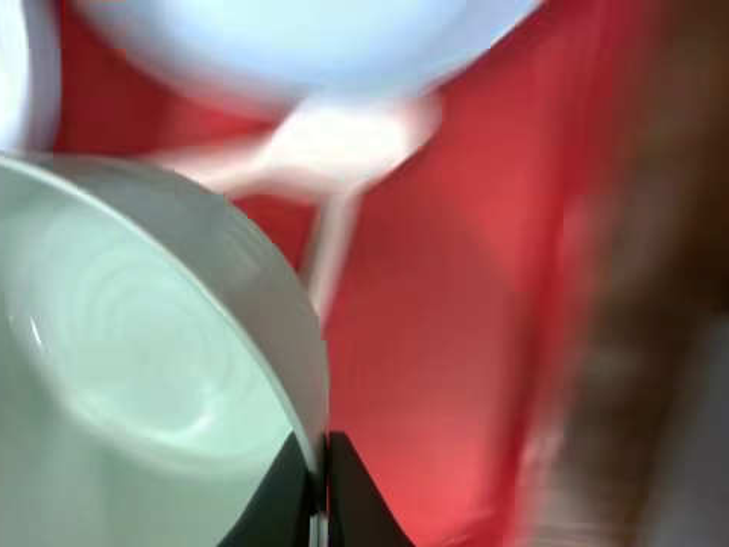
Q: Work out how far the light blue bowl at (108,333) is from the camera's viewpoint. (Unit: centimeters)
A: Approx. 12.4 cm.
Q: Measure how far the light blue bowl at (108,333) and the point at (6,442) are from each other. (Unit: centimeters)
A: Approx. 4.0 cm.
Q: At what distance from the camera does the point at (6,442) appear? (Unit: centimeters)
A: Approx. 12.1 cm.
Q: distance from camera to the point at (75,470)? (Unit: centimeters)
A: Approx. 12.7 cm.
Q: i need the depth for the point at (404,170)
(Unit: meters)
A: Approx. 0.191 m.
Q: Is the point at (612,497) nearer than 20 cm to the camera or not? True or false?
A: False.
